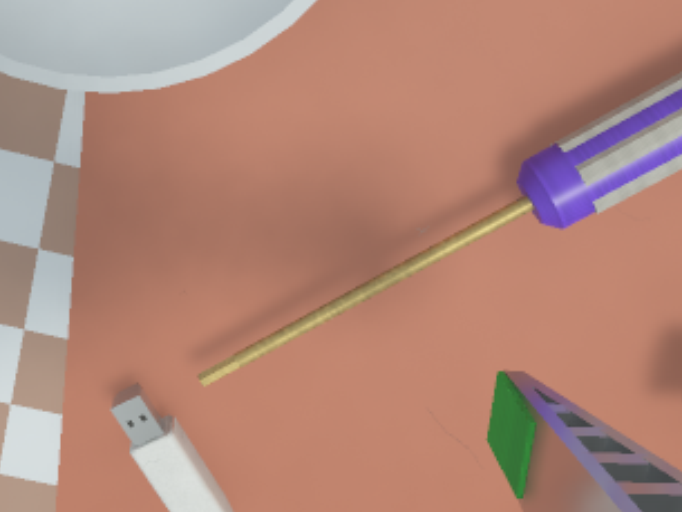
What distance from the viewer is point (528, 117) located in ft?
0.657

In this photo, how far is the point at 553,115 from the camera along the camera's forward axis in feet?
0.658

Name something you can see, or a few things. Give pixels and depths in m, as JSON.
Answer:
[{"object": "screwdriver", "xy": [658, 133], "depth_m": 0.186}, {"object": "plug", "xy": [175, 468], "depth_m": 0.211}]

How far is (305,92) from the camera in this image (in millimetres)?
192

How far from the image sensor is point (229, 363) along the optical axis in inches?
7.96

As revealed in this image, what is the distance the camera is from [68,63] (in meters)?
0.165

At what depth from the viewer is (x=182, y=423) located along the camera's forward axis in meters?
0.218

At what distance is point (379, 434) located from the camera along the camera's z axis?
226 millimetres

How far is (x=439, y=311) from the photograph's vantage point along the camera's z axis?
215 millimetres
